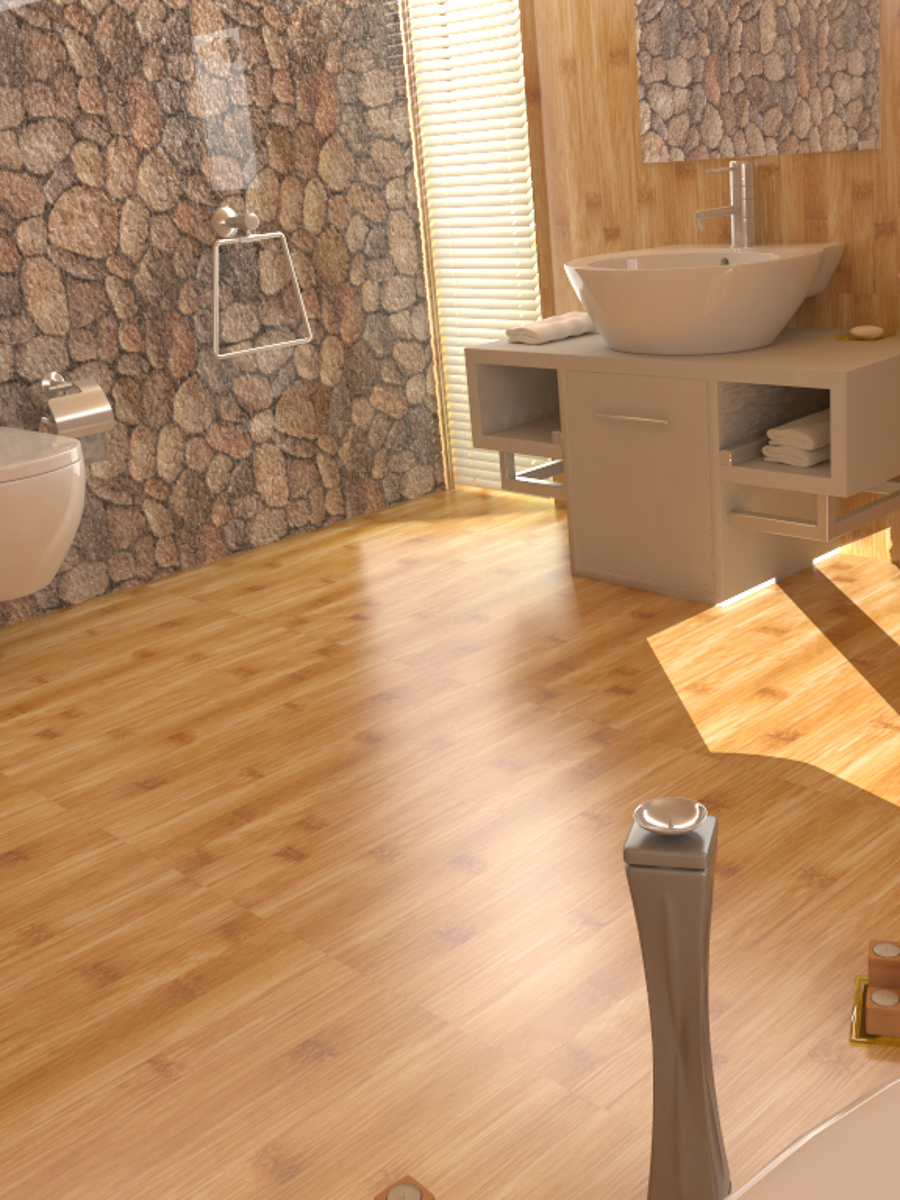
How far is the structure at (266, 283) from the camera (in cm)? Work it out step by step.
Opposite edges: (227, 205), (227, 359)
Physical size ≈ 42.1 cm
Size in the image = 359 - 205 = 154 px
Focal length ≈ 1390 px
Distance = focal length × physical size / size in the image = 1390 × 42.1 / 154 = 380.0 cm
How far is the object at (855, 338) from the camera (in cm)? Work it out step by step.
Opposite edges: (837, 334), (895, 336)
Physical size ≈ 13.6 cm
Size in the image = √((895 - 837)² + (336 - 334)²) = 58 px
Distance = focal length × physical size / size in the image = 1390 × 13.6 / 58 = 325.9 cm
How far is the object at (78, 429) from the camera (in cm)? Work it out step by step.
Opposite edges: (50, 422), (114, 422)
Physical size ≈ 16.1 cm
Size in the image = 114 - 50 = 64 px
Distance = focal length × physical size / size in the image = 1390 × 16.1 / 64 = 349.7 cm
